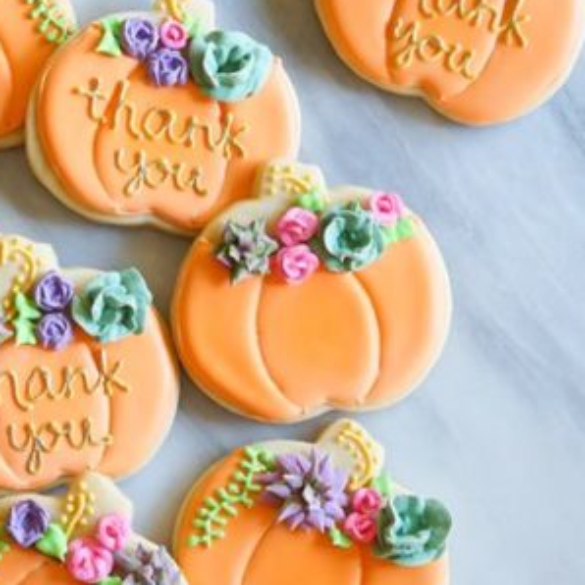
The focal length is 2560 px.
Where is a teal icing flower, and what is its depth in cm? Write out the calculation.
Position in the image: (228, 63)
Endpoints: (189, 55), (267, 71)
Apparent span = √((267 − 189)² + (71 − 55)²) = 80 px
Real span ≈ 2.6 cm
Depth = focal length × real span ÷ apparent span = 2560 × 2.6 ÷ 80 = 83.2 cm
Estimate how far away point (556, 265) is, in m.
0.83
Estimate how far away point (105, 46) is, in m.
0.82
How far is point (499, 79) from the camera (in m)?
0.83
